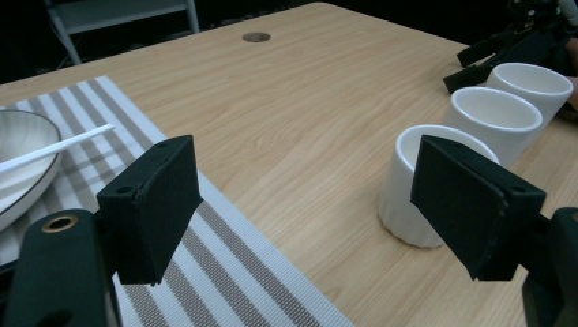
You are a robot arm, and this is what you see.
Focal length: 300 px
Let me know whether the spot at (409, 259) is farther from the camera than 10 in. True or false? false
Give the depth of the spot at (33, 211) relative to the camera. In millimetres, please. The camera is 238 mm from the spot at (33, 211).
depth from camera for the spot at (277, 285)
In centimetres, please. I'd estimate 19.6 cm.
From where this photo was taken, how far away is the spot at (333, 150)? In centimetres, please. Estimated at 29.6 cm.
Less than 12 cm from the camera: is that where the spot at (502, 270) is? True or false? true
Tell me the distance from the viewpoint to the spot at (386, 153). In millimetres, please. 295 mm or so.
